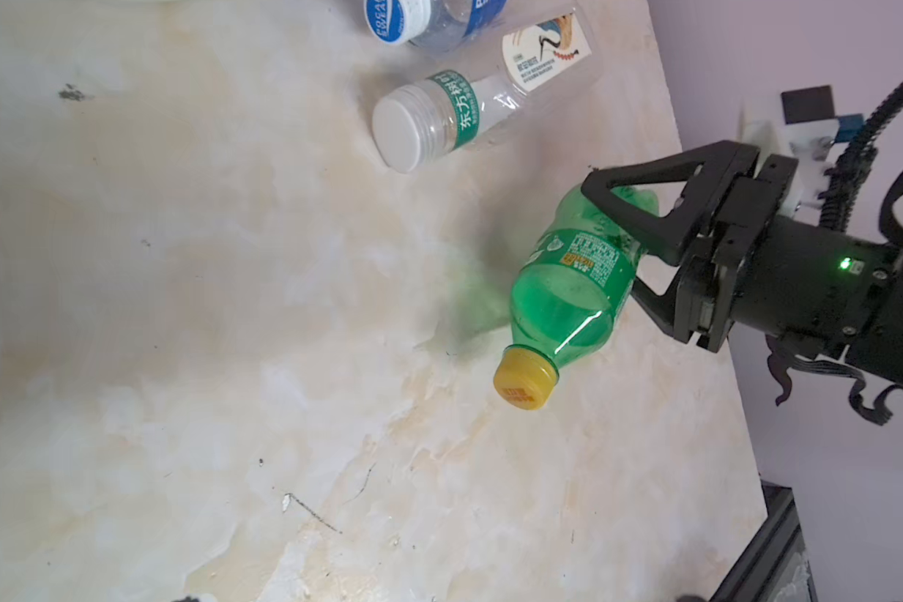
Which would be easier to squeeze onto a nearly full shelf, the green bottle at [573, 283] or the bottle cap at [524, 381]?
The bottle cap
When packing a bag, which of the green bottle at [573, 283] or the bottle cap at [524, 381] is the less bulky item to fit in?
The bottle cap
